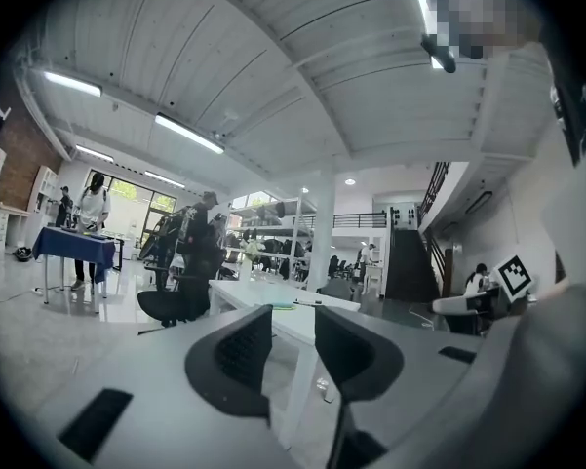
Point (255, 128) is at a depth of 200.9 cm.
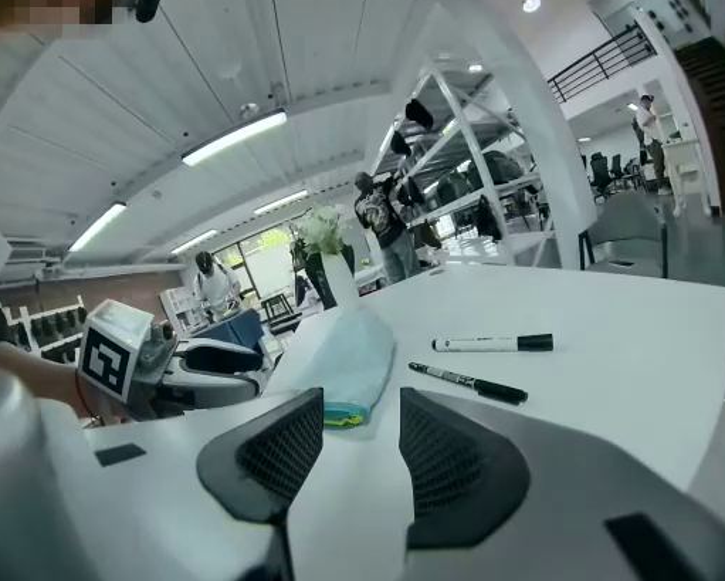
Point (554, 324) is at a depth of 21.2 cm.
